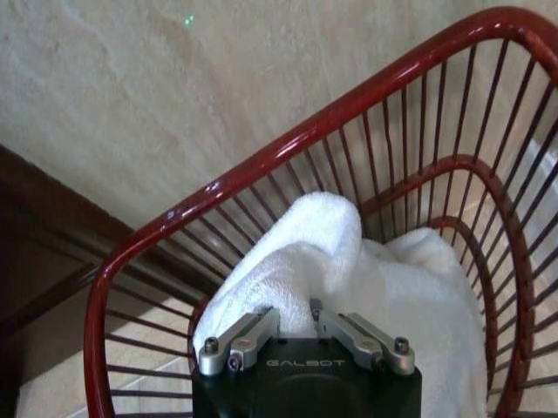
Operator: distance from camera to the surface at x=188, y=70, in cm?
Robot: 24.7
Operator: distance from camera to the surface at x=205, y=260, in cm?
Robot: 36.2
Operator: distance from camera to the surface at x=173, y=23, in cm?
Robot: 22.0
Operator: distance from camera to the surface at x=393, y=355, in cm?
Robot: 12.7
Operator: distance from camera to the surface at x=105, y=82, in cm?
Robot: 24.0
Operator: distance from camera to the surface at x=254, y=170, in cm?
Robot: 25.1
